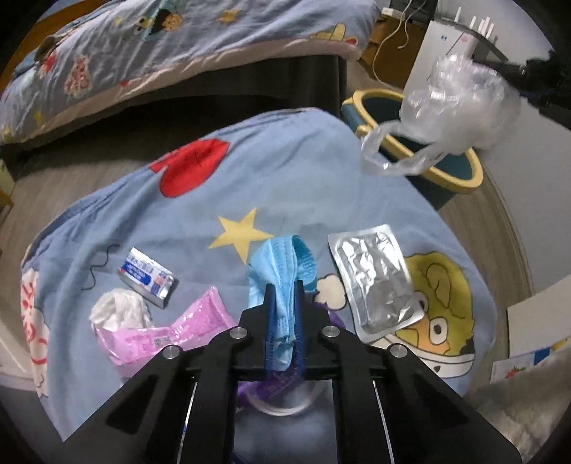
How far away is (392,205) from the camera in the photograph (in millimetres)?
218

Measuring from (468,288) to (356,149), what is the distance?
0.705 ft

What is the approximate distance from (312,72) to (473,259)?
0.68 metres

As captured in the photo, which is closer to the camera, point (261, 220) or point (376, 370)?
point (376, 370)

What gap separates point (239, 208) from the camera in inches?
7.82

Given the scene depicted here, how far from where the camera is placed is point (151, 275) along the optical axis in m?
0.15

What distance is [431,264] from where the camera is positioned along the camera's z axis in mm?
188

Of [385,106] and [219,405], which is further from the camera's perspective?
[385,106]

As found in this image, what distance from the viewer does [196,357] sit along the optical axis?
0.07m

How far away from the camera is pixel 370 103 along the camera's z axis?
33.0 cm

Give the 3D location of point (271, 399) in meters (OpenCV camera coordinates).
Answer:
(-0.010, 0.116, 0.124)

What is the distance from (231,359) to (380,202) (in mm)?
211

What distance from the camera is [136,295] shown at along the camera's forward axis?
142 millimetres

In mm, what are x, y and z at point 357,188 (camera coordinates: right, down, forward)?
(77, -51, 224)

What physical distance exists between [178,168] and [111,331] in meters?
0.17

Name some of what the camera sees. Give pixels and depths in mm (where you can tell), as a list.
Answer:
- pink wrapper (168,332): 130 mm
- silver foil pouch (375,278): 171 mm
- blue cartoon blanket (286,186): 216 mm
- small blue-and-white packet (148,277): 152 mm
- bag (460,104)
- light blue face mask (282,264): 129 mm

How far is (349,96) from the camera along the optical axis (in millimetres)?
849

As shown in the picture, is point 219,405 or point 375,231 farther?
point 375,231
